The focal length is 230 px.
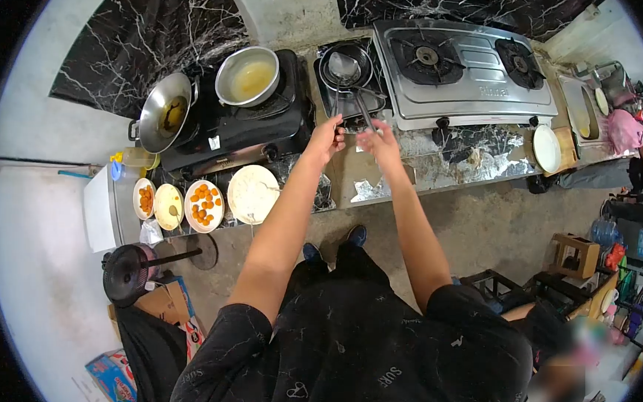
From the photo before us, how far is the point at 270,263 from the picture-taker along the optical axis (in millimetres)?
357

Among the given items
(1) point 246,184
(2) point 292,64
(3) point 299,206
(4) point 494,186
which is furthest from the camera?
(4) point 494,186

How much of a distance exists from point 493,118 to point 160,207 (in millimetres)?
1340

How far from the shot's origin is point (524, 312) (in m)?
0.651

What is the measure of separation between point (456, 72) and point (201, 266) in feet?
6.803

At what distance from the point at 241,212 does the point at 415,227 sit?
566 millimetres

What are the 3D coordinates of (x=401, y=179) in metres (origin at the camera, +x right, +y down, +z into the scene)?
(0.174, -0.047, 0.471)

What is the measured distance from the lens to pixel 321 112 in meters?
0.706

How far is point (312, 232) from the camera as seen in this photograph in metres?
1.549

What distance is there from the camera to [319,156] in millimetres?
472

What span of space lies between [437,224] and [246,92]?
140.0cm

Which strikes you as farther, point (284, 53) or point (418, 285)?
point (284, 53)

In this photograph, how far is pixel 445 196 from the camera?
1.431 m

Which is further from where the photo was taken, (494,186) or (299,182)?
(494,186)

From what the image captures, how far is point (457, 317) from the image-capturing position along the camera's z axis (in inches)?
10.28

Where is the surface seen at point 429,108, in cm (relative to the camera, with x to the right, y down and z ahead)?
(30.1, -26.5, 55.1)

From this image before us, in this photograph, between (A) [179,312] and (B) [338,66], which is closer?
(B) [338,66]

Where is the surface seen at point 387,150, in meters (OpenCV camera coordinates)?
(0.147, -0.114, 0.484)

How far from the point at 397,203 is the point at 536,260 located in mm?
1932

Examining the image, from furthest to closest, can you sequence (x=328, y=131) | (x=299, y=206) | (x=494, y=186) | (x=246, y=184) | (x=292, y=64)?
(x=494, y=186) → (x=246, y=184) → (x=292, y=64) → (x=328, y=131) → (x=299, y=206)

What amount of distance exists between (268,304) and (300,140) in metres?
0.490

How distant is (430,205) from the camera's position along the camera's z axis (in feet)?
4.714

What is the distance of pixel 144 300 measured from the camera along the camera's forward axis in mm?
1203
